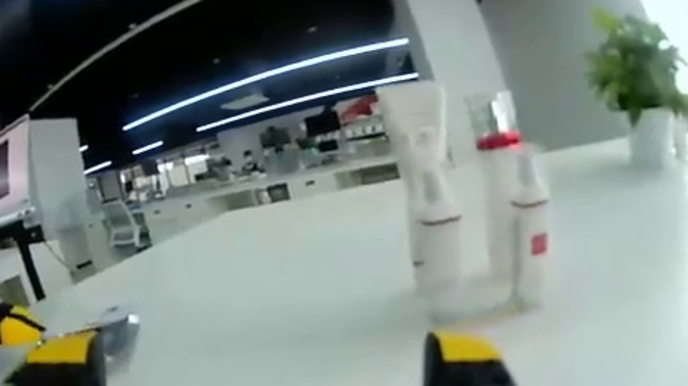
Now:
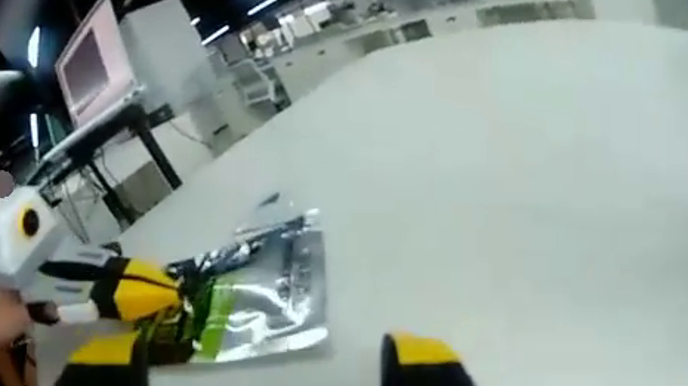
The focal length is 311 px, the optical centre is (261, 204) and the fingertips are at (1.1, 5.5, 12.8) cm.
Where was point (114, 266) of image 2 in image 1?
[4, 308]
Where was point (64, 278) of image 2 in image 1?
out of view
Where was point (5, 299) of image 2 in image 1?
out of view
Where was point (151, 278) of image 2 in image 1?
[29, 319]
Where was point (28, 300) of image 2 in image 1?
out of view
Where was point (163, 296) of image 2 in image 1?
[33, 335]
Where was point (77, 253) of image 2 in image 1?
out of view
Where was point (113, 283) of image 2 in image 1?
[0, 318]
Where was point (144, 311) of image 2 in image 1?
[18, 342]
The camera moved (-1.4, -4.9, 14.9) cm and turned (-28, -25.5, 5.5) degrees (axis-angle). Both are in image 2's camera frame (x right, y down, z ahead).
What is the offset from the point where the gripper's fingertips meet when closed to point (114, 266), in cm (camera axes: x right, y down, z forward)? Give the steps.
Same point in image 1: (4, 308)
Lens distortion: too large to triangulate
Depth ≈ 22.8 cm
Right of the camera ≈ -11.9 cm
Down from the camera ≈ 5.1 cm
From the fingertips = (right, down, depth) - fingertips = (-11.9, 5.1, 22.8) - (1.1, 5.5, 12.8) = (-13.0, -0.4, 10.0) cm
Would the fingertips close on that exact spot? no
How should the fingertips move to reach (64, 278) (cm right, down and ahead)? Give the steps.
Same point in image 1: out of view, so can't triangulate
Depth ≈ 20.5 cm
Right of the camera ≈ -15.6 cm
Down from the camera ≈ 5.9 cm
From the fingertips = (right, down, depth) - fingertips = (-15.6, 5.9, 20.5) - (1.1, 5.5, 12.8) = (-16.7, 0.4, 7.7) cm
Would the fingertips close on that exact spot? no
